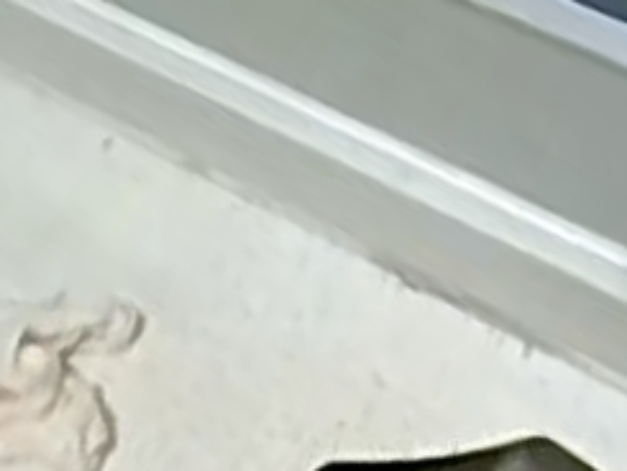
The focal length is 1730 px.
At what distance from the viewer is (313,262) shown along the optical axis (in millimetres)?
665

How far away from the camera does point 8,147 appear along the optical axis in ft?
2.296

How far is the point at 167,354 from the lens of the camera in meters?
0.635

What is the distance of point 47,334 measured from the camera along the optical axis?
62.2cm

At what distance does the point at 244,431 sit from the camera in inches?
24.13

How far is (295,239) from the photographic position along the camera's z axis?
2.205ft

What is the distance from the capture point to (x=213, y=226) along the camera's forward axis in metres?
0.666

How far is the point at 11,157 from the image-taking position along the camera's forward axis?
695 mm
